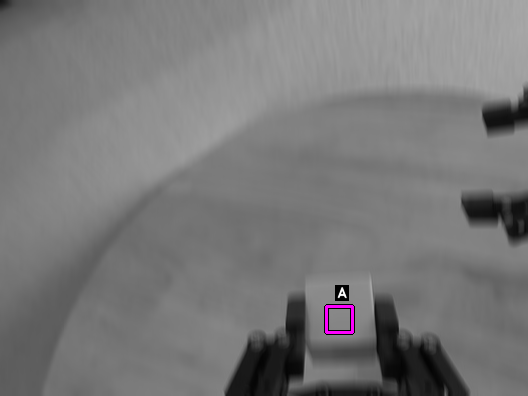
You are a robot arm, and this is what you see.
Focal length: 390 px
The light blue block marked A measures 1.1 inches across.
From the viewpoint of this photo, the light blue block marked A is 6.4 inches away.
